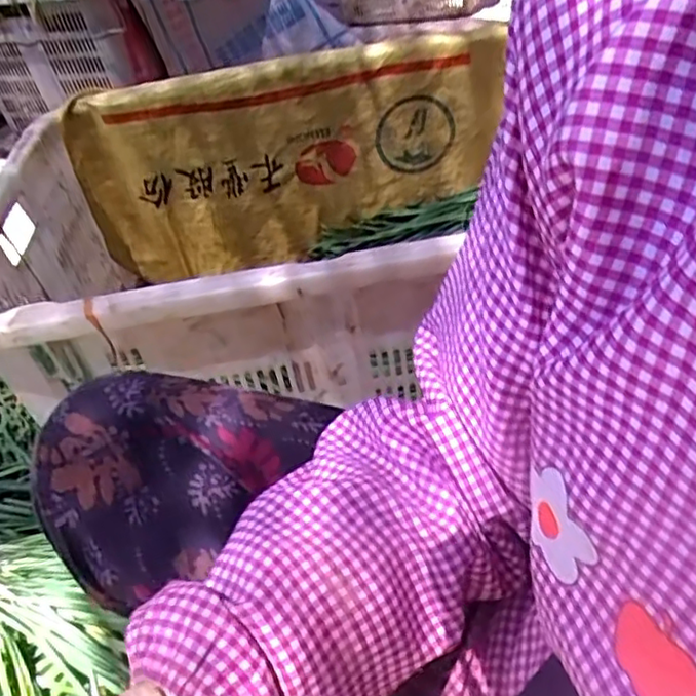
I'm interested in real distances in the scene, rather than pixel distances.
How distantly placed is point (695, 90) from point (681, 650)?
160 millimetres

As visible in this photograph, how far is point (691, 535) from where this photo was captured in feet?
0.600

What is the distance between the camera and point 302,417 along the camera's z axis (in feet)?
1.349

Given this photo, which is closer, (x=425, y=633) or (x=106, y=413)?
(x=425, y=633)

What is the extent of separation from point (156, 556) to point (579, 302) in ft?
0.865

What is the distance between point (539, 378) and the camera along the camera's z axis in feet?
0.731

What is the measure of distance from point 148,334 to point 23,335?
9.2 cm

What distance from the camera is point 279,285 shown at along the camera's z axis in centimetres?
51.7

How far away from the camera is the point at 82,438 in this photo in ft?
1.213

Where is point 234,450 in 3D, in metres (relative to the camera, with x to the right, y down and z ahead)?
(-0.065, 0.058, 0.382)

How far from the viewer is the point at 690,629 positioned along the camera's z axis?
0.648 feet

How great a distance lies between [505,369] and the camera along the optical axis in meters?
0.275

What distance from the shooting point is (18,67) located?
1292mm

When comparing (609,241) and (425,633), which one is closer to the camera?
(609,241)

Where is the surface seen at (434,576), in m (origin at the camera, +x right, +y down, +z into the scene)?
(0.041, 0.109, 0.318)

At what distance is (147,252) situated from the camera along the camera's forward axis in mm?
944

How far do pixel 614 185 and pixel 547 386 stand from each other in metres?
0.068

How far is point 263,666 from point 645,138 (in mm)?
230

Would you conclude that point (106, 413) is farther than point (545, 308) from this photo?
Yes

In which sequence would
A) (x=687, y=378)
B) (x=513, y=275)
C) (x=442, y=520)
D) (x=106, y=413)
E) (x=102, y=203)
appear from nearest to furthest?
1. (x=687, y=378)
2. (x=513, y=275)
3. (x=442, y=520)
4. (x=106, y=413)
5. (x=102, y=203)

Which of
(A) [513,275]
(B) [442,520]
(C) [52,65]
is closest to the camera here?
(A) [513,275]

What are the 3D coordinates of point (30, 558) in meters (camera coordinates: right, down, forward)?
(-0.319, 0.212, 0.669)

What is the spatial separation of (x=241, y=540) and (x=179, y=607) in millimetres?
42
